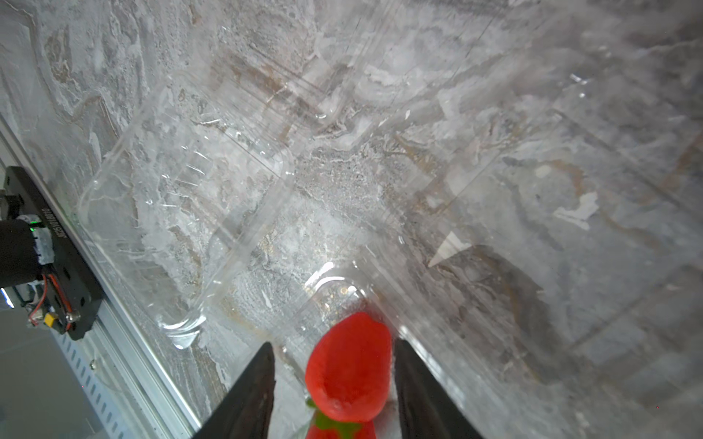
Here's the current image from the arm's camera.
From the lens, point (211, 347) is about 18 centimeters away.
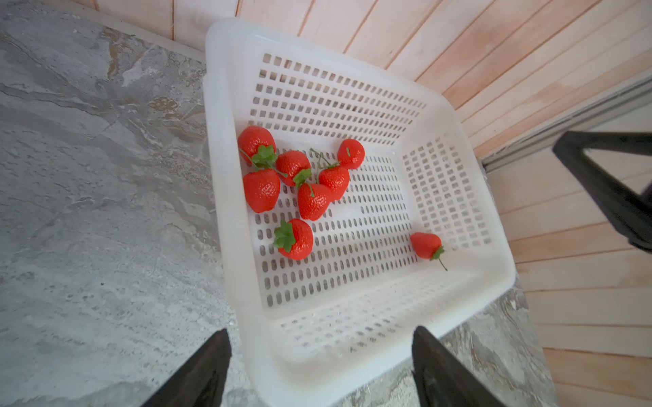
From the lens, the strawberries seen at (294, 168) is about 25 centimeters away.
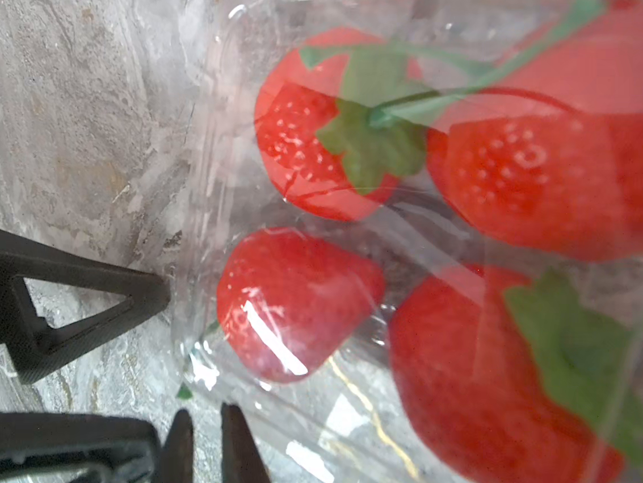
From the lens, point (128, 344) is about 17 centimeters away.
